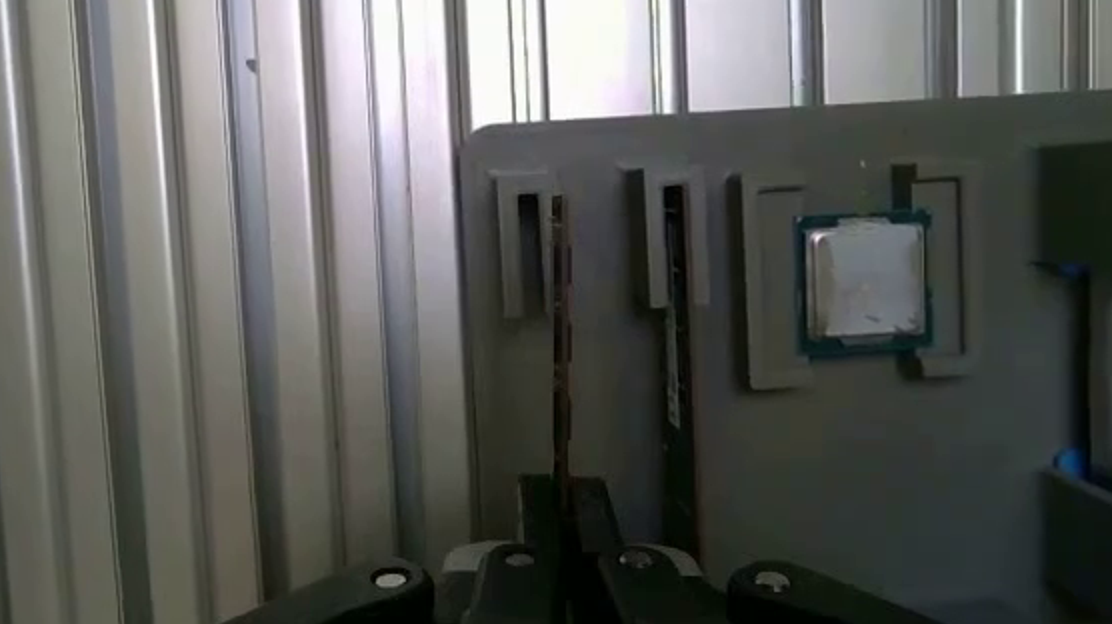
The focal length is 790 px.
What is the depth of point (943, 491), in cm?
21.8
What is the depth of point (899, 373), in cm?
21.5
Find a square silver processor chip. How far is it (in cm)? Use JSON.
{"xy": [865, 263], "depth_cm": 20.2}
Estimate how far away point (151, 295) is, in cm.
21.6
